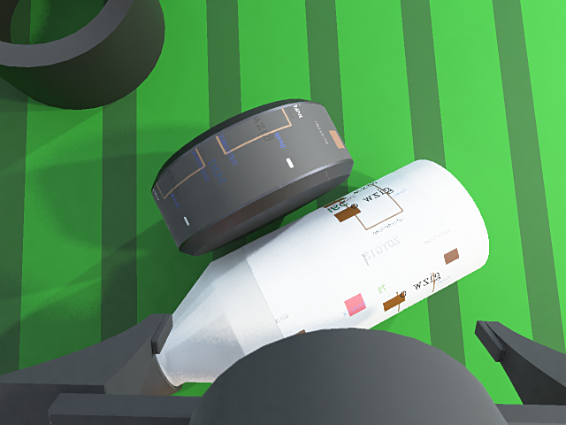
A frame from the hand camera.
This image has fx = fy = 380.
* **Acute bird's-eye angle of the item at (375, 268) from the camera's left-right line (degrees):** 27°
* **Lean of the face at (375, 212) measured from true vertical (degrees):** 56°
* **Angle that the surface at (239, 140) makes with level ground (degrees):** 4°
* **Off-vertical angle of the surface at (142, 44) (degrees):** 0°
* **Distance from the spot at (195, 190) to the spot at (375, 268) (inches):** 3.0 in
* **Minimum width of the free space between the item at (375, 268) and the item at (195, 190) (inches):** 0.2 in
